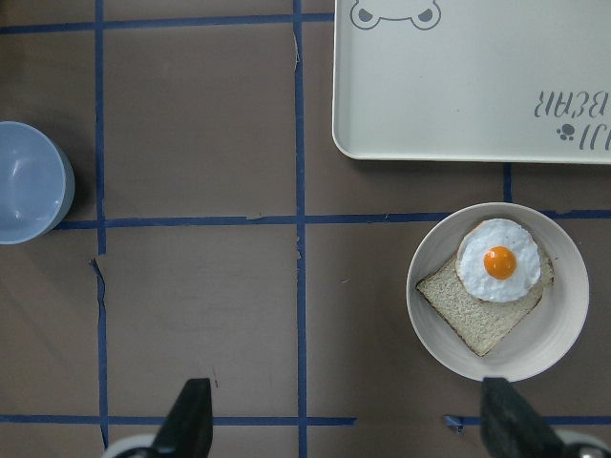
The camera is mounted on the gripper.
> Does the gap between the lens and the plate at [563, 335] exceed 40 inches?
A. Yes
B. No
B
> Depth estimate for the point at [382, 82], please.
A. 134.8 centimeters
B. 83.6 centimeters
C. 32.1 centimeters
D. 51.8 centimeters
D
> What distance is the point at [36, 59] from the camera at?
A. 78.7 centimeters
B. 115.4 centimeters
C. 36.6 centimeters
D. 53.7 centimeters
D
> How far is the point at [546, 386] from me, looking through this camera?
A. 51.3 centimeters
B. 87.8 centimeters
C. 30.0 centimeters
A
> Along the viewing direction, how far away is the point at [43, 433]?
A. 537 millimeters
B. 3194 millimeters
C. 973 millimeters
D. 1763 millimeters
A
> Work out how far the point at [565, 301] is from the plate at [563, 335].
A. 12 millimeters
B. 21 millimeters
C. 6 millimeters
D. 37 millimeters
D
